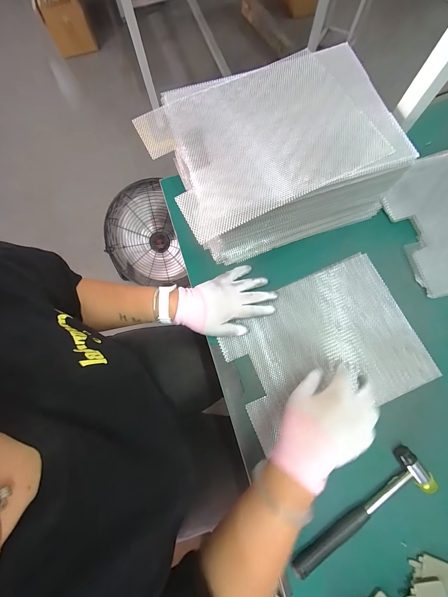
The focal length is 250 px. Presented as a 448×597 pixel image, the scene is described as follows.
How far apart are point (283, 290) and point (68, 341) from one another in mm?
348

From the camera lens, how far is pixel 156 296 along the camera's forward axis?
1.346 ft

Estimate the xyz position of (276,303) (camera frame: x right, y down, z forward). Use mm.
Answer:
(98, 9, 460)

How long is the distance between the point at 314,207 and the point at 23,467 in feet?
1.51

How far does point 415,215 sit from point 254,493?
552 millimetres

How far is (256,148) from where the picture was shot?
0.37 metres

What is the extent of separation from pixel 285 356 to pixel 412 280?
27.8cm

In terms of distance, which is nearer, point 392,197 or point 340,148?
point 340,148

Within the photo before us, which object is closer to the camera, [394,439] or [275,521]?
[275,521]

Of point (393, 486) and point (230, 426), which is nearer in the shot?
point (393, 486)

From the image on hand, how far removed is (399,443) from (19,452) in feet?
1.64

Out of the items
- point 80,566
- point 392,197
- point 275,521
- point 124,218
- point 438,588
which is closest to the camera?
point 80,566

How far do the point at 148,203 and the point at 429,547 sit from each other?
43.45 inches

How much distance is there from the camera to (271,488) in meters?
0.29

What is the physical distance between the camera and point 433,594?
33.5 cm

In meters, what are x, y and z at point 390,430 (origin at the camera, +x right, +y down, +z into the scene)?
(0.276, 0.219, 0.406)

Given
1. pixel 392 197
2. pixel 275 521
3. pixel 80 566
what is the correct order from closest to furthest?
pixel 80 566 < pixel 275 521 < pixel 392 197

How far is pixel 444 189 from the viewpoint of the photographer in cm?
48.1

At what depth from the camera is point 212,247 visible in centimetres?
43.4

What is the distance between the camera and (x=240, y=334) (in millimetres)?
432

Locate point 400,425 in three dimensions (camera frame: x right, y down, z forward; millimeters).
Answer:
(294, 210, 408)

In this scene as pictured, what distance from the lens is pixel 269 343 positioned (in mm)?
448

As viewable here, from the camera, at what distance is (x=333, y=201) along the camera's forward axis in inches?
15.95
